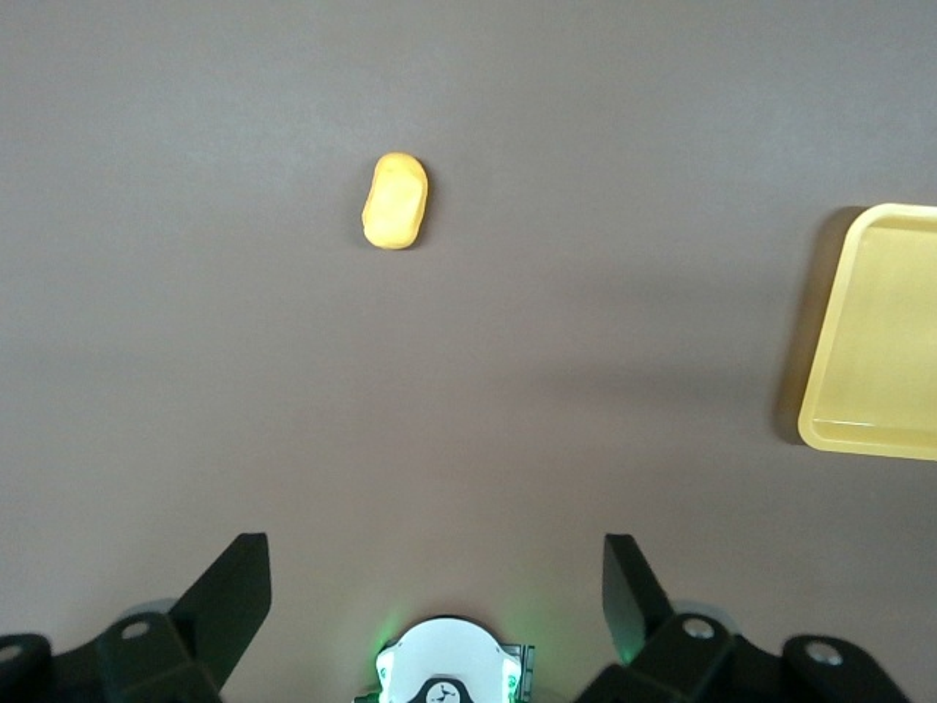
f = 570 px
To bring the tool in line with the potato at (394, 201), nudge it left.
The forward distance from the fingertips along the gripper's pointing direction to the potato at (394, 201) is 0.396 metres.
